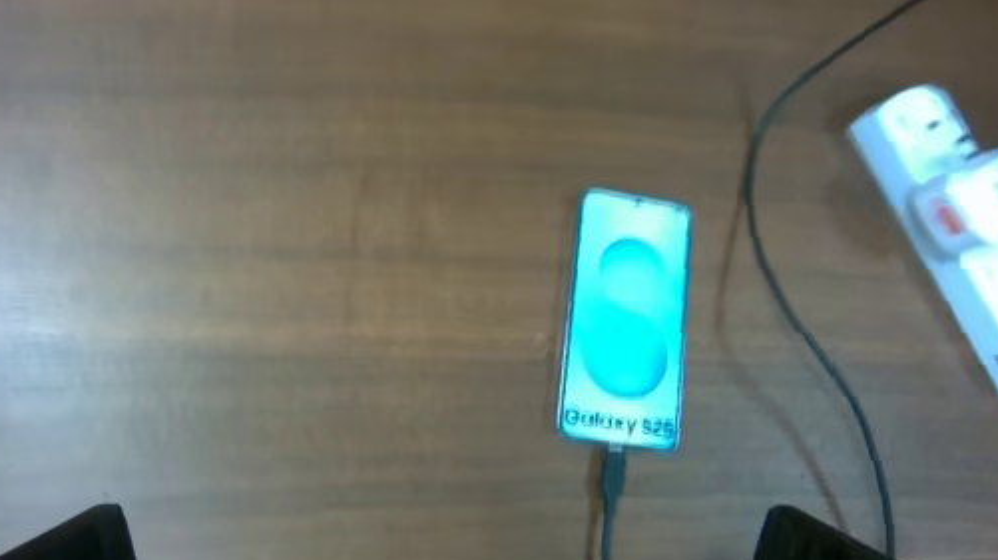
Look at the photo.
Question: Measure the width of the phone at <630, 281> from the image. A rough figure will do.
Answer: 7cm

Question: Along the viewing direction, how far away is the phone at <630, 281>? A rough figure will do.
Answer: 38cm

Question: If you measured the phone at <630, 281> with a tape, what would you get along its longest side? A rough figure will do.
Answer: 15cm

